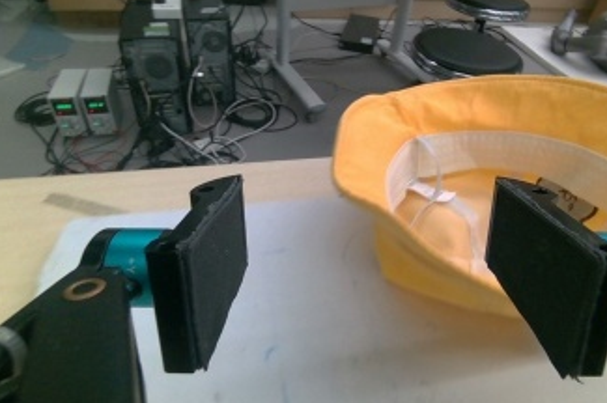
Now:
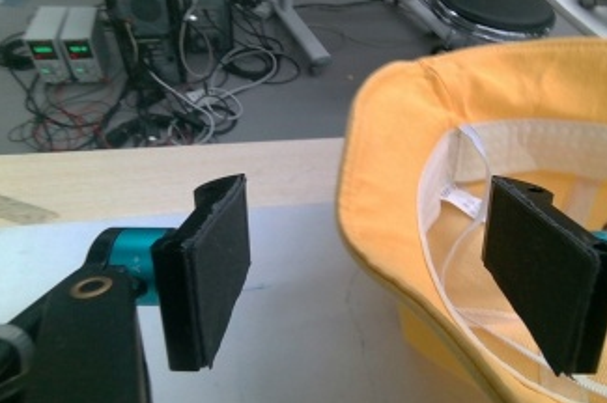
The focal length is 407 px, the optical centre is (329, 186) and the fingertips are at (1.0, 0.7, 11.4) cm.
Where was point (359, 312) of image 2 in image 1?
[352, 264]
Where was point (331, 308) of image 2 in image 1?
[333, 265]
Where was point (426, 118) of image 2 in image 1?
[392, 130]
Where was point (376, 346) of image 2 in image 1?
[365, 284]
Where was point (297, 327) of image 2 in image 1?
[307, 276]
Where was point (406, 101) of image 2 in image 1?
[377, 119]
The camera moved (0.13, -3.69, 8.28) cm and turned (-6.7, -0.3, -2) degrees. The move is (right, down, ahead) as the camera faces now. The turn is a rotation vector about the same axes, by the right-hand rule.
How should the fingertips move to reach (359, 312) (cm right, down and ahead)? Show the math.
Match in image 1: (352, 264)
Lens distortion: small
Without the rotation = (352, 264) rotated by (6.7, 0.3, 2) degrees = (352, 216)
Shift in y = 216 - 312 = -96 px
Pixels from centre = 216 - 186 = 30 px
Depth = (focal length * move down - pixels from centre * move ahead) / shift = (407 * (-3.69) - 30 * 8.28) / (-96) = (-1501.83 - 248.4) / (-96) = -1750.23 / (-96) = 18.2 cm
Right of the camera = (x - centre x) * depth / focal length = (359 - 329) * 18.2 / 407 = 1.3 cm
Down from the camera = (y - centre y) * depth / focal length = (312 - 186) * 18.2 / 407 = 5.6 cm
Offset = (right, down, depth) - fingertips = (1.3, 5.6, 18.2) - (1.0, 0.7, 11.4) = (0.3, 4.9, 6.8) cm
Between the fingers? no
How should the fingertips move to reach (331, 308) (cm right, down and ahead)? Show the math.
Match in image 1: (333, 265)
Lens distortion: small
Without the rotation = (333, 265) rotated by (6.7, 0.3, 2) degrees = (333, 217)
Shift in y = 217 - 308 = -91 px
Pixels from centre = 217 - 186 = 31 px
Depth = (focal length * move down - pixels from centre * move ahead) / shift = (407 * (-3.69) - 31 * 8.28) / (-91) = (-1501.83 - 256.68) / (-91) = -1758.51 / (-91) = 19.3 cm
Right of the camera = (x - centre x) * depth / focal length = (331 - 329) * 19.3 / 407 = 0.1 cm
Down from the camera = (y - centre y) * depth / focal length = (308 - 186) * 19.3 / 407 = 5.8 cm
Offset = (right, down, depth) - fingertips = (0.1, 5.8, 19.3) - (1.0, 0.7, 11.4) = (-0.9, 5.1, 7.9) cm
Between the fingers? no
